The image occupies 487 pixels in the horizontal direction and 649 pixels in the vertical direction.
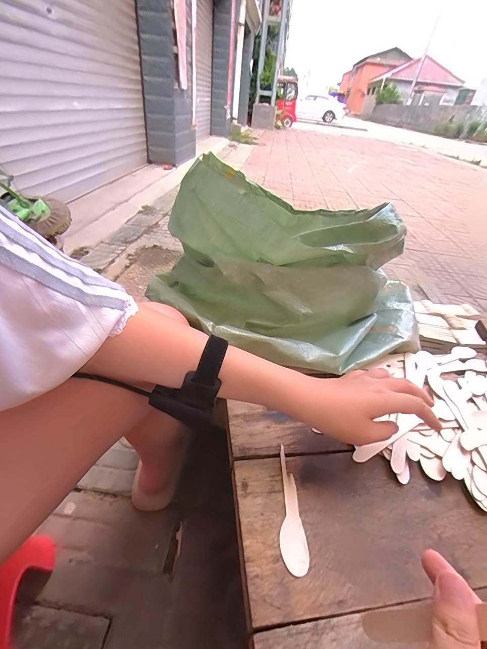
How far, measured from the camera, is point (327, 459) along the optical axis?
0.353 m

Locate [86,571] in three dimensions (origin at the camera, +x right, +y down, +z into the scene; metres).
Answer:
(-0.288, 0.452, 0.555)

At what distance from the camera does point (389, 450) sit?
1.181 ft

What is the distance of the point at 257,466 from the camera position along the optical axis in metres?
0.334

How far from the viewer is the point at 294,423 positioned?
391 millimetres

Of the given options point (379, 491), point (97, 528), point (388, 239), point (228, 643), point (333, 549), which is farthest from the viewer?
point (97, 528)

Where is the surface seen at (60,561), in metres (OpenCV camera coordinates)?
(-0.339, 0.439, 0.562)

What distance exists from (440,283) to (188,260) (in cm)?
183.4

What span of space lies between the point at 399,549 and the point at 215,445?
53.8 centimetres

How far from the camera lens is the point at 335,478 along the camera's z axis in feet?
1.093

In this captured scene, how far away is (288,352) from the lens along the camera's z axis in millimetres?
418

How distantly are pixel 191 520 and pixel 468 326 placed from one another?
3.549 feet

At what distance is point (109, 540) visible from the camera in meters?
0.597

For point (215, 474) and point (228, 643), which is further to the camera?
point (215, 474)

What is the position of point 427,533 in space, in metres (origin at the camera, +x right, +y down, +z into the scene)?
(0.181, 0.206, 0.298)

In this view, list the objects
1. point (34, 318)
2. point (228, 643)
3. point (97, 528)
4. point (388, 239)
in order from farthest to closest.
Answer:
point (97, 528) > point (228, 643) > point (388, 239) > point (34, 318)

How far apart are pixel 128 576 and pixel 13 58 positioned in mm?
2329

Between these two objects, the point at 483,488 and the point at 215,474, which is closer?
the point at 483,488

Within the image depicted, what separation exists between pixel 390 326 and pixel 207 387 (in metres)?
0.375

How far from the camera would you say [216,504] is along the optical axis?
27.04 inches

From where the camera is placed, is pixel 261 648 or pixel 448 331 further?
pixel 448 331

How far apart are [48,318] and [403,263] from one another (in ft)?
7.069

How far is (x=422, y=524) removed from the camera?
0.305m
